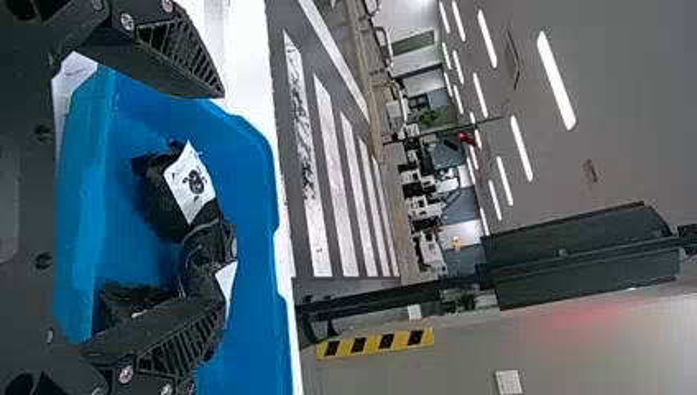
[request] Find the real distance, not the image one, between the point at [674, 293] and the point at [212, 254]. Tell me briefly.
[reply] Roughly 263 cm.
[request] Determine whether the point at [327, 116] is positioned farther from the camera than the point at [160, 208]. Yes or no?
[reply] Yes
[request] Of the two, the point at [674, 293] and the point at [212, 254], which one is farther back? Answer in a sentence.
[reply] The more distant is the point at [674, 293].
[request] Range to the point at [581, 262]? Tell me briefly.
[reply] 145 cm, roughly.
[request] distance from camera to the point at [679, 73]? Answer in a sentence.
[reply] It's 245 cm away.
